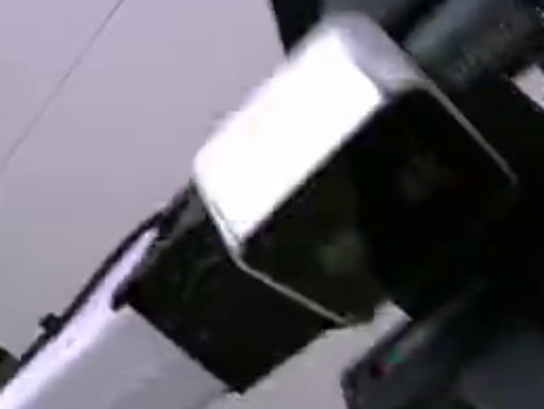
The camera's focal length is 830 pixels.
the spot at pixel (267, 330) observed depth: 10 in
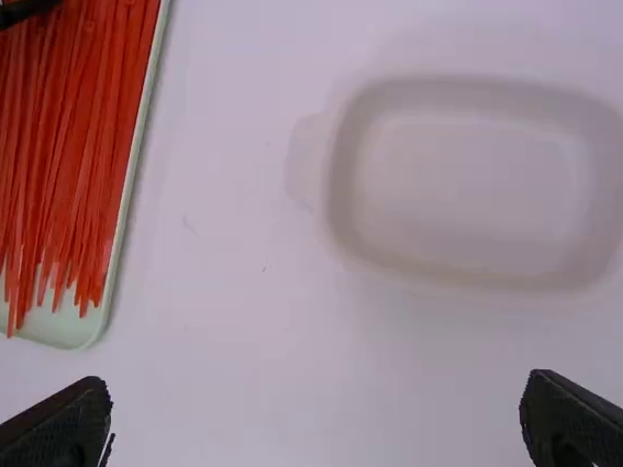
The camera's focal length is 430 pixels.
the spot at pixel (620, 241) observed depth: 10 in
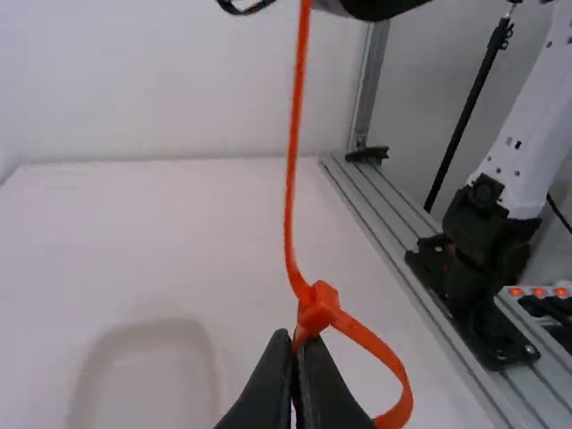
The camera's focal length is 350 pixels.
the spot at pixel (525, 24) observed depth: 31 in
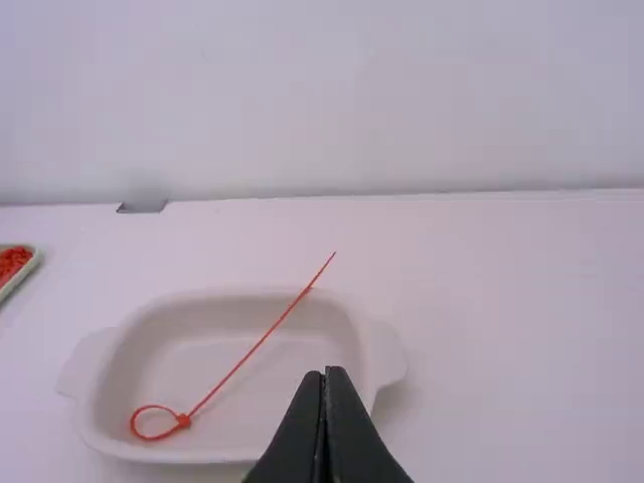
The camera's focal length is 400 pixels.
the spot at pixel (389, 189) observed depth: 23 in
